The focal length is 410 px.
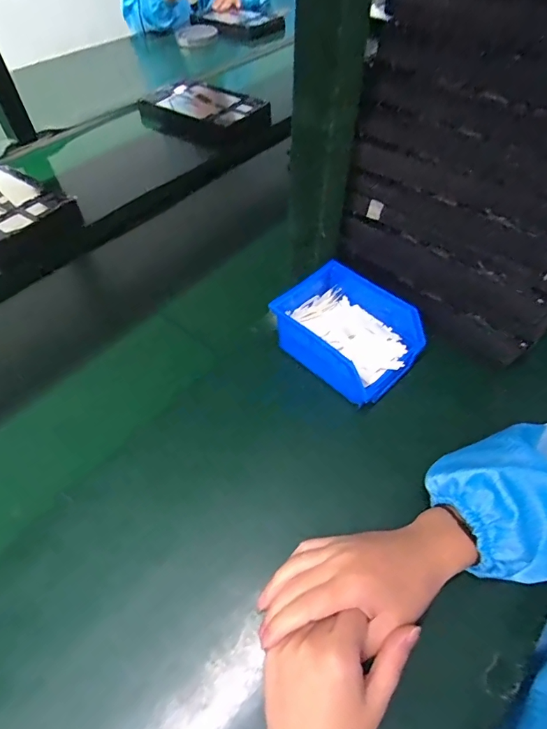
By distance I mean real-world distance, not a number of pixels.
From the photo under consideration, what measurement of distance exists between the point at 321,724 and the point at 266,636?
63 millimetres

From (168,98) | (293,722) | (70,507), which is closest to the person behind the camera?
(293,722)

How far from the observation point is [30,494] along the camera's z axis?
1.683ft

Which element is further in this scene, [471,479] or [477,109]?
[477,109]

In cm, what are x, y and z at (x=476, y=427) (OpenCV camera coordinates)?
(54.7, 17.2, 108.0)

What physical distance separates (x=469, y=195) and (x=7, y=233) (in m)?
0.624

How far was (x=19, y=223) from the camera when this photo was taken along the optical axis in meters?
0.647

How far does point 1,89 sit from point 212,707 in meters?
1.007

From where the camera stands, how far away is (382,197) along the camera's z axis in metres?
0.452

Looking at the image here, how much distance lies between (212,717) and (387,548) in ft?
0.579

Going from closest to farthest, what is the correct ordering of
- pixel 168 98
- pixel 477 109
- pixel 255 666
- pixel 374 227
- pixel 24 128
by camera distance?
pixel 255 666 < pixel 477 109 < pixel 374 227 < pixel 24 128 < pixel 168 98

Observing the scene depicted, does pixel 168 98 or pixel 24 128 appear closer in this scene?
pixel 24 128

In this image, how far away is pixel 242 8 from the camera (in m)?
1.504

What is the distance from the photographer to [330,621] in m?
0.274

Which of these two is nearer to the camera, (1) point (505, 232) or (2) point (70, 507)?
(1) point (505, 232)

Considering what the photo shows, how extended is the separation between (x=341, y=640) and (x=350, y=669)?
17 millimetres

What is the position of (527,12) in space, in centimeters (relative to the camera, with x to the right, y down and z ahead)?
(14.7, -20.2, 24.9)

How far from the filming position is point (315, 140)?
460 millimetres

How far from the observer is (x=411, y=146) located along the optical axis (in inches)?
15.95

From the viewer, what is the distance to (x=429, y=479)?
349mm

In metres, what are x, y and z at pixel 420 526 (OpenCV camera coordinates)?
(0.120, 0.132, 0.322)

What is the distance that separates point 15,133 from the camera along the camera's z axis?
82.8 centimetres

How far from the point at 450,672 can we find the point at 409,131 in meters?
0.472
